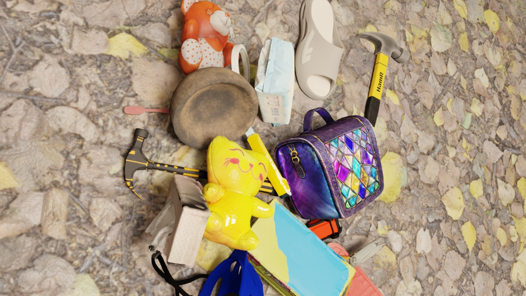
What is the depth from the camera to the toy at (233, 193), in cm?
67.0
